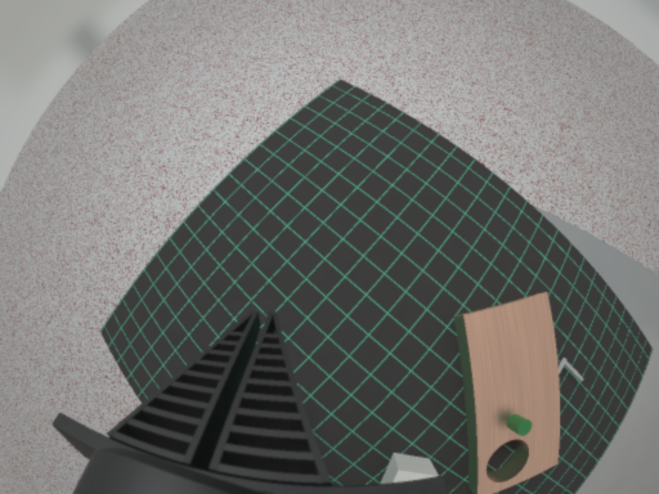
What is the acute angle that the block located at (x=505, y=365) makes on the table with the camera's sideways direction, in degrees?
~82°
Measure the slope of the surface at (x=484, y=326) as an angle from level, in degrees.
~0°
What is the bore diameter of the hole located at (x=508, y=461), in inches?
~1.5 inches
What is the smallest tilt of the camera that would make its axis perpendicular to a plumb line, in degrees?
~72°
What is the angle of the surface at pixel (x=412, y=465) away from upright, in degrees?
~0°
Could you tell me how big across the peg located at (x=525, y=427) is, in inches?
~0.5 inches
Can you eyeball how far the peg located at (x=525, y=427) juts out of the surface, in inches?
~0.6 inches
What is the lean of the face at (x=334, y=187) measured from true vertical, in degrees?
~90°
